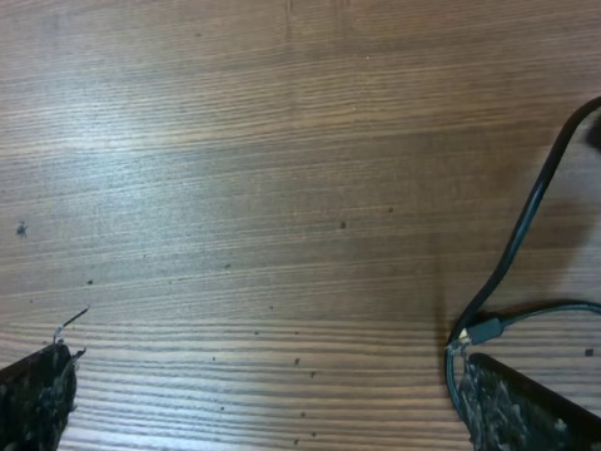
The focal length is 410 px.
For this image, determine the depth of the surface at column 328, row 306. Answer in millimetres.
That's 276 mm.
Checking: how far is the surface at column 582, row 377 from the surface at column 328, row 306 (millimetres)?
167 mm
What depth does the camera see the surface at column 288, row 172 at (millimetres)?
Looks like 272 mm.
Say the depth of the surface at column 441, row 342. Answer in millimetres.
About 273 mm from the camera.
distance from camera to the surface at column 416, row 427 (millimetres)?
Close to 278 mm.
